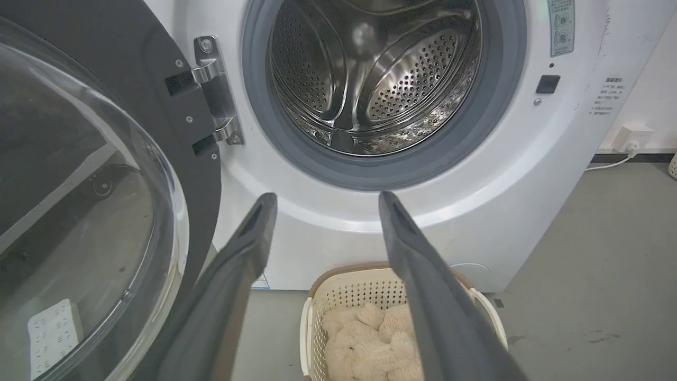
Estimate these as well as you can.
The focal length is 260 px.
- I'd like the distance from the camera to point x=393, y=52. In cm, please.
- 64.6 cm.
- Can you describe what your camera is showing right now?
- A white front-loading washing machine stands with its round door open and its metal drum empty, and a cream basket holding something fluffy and beige sits on the grey floor in front of it, between my two gripper fingers.
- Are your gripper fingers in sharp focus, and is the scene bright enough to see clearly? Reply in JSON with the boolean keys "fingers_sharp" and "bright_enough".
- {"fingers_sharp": false, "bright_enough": true}
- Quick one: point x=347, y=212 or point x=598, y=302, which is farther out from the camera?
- Point x=598, y=302 is further away.
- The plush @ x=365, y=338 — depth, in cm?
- The depth is 43.1 cm.
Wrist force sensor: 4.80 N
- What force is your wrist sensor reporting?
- 4.80 N
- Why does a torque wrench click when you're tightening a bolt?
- It clicks to signal that the set torque has been reached.
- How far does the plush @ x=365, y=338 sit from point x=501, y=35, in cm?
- That's roughly 47.4 cm.
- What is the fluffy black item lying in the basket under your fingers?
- It's beige, not black; some soft, fluffy fabric.
